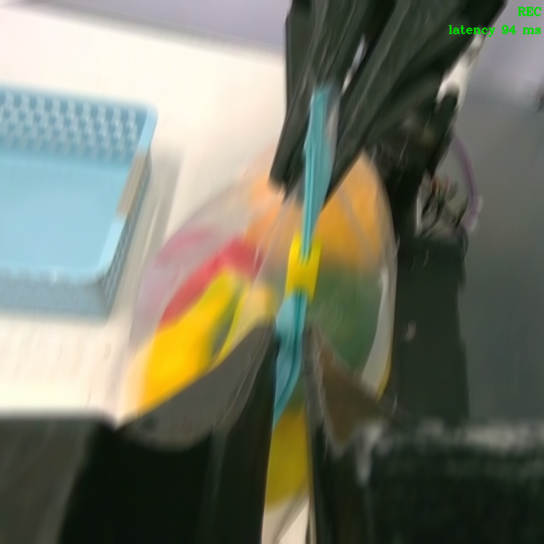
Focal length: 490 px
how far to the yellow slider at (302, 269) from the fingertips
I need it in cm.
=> 2 cm
